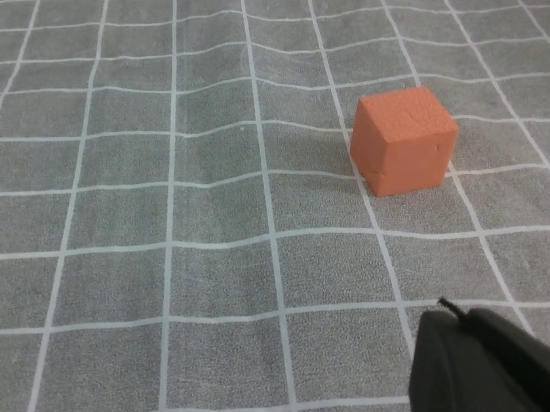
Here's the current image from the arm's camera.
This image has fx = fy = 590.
Q1. How far does the orange cube lie from the point of view of this shot, in m? Format: JSON
A1. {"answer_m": 0.269}

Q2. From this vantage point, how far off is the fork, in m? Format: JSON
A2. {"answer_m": null}

